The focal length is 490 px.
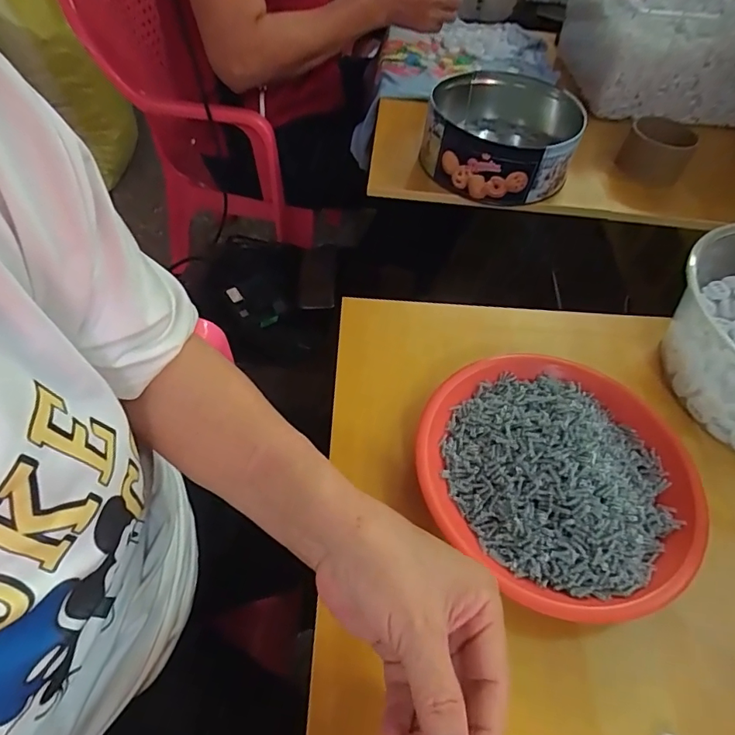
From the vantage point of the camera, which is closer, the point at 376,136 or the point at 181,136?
the point at 376,136

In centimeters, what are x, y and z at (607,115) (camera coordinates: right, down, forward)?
(38.1, -39.9, 78.4)

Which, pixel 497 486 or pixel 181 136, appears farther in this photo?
pixel 181 136

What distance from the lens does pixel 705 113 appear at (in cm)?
77.1

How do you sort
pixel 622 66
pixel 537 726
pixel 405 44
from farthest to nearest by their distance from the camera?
1. pixel 405 44
2. pixel 622 66
3. pixel 537 726

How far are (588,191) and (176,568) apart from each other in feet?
2.144

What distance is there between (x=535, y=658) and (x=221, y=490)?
217mm

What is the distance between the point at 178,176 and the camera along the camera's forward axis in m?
1.066

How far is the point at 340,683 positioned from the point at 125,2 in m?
1.254

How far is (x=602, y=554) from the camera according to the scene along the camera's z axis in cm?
30.7

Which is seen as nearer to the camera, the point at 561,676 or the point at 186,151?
the point at 561,676

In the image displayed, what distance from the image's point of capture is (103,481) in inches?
9.86

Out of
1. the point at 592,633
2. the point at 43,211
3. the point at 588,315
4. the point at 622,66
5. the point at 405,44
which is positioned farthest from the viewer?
the point at 405,44

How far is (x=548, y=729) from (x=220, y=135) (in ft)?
3.008

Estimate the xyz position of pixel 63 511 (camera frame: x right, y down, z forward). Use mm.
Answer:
(-140, 66, 228)

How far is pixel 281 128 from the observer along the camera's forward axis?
907mm

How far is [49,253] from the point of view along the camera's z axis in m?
0.221

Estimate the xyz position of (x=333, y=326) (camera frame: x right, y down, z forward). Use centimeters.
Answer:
(-4.6, -5.7, 67.9)

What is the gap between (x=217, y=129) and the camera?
85.6 centimetres

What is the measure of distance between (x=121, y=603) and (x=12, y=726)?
11.3cm

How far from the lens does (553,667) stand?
29.3 centimetres

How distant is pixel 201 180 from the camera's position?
104.1 cm

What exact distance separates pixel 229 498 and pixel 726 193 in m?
0.920
